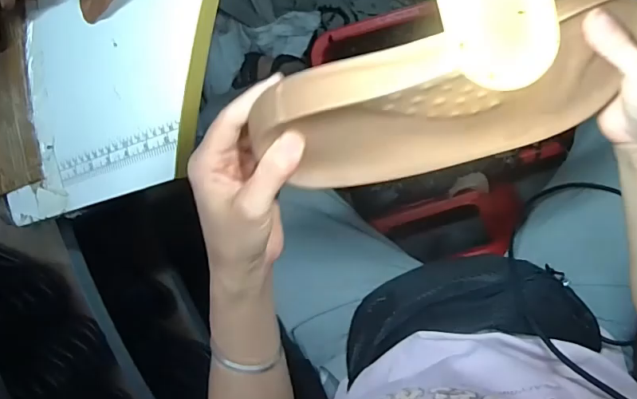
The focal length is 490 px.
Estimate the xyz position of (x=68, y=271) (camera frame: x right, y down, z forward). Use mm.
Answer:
(-352, 113, 617)

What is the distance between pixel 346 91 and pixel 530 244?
391 mm

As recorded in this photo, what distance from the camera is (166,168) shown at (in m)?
0.455

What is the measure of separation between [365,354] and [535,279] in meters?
0.184

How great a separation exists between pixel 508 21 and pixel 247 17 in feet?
3.148

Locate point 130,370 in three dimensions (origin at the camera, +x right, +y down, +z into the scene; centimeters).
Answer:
(-28.1, 25.0, 64.1)

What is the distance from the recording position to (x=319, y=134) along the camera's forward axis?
310 mm

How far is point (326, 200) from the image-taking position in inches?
23.88

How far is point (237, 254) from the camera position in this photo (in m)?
0.333

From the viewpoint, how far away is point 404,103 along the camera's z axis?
276mm

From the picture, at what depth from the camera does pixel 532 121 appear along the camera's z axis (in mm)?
294

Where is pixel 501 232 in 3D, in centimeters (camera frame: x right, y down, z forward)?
(26.3, 5.4, 68.4)

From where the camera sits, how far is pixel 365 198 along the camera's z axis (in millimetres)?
972

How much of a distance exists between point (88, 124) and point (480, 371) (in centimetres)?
43.1

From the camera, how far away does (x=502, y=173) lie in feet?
3.041

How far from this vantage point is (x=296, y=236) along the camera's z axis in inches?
23.84
